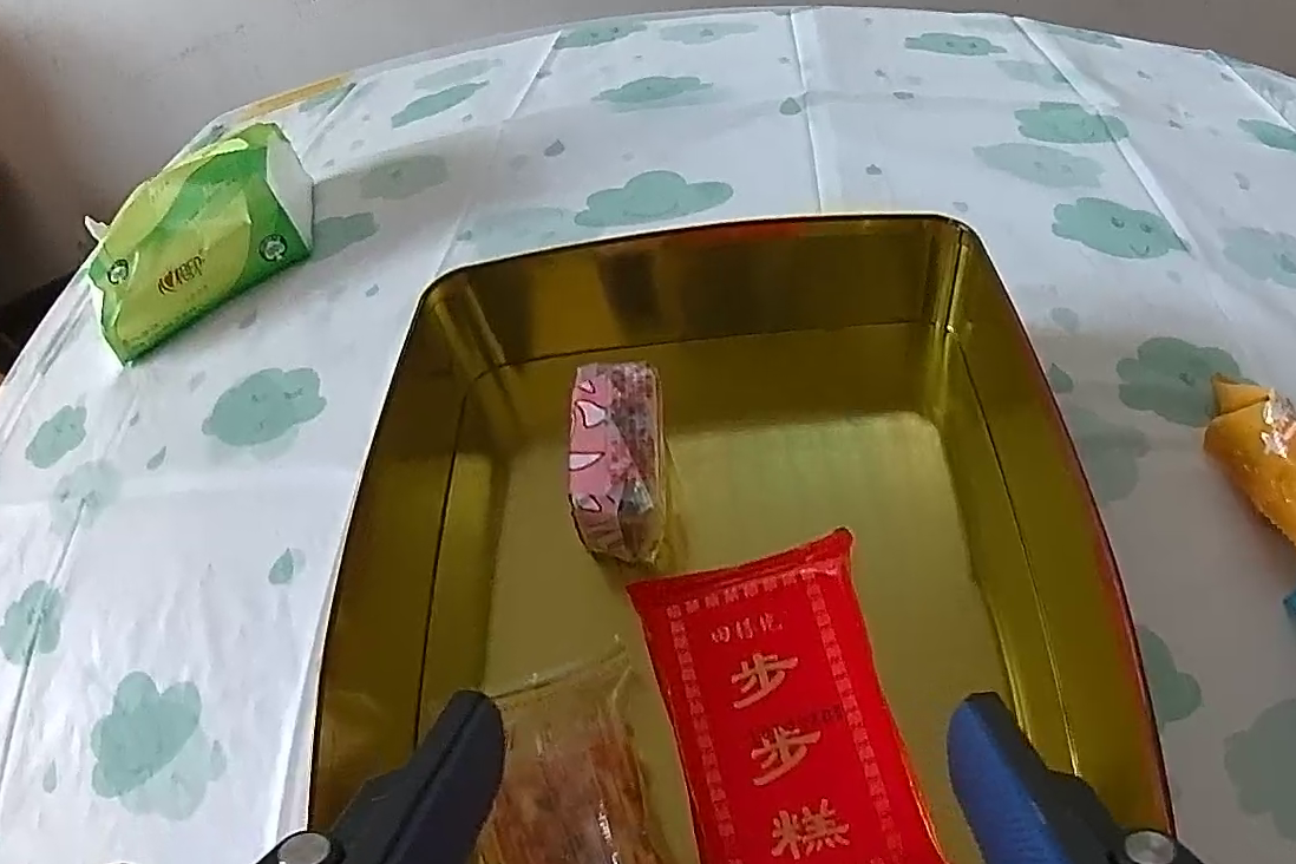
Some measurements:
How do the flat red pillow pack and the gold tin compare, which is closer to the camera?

That would be the flat red pillow pack.

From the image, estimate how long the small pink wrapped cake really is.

Looks like 0.057 m.

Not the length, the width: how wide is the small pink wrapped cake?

About 0.026 m, judging by the image.

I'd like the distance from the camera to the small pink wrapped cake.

0.188 m, roughly.

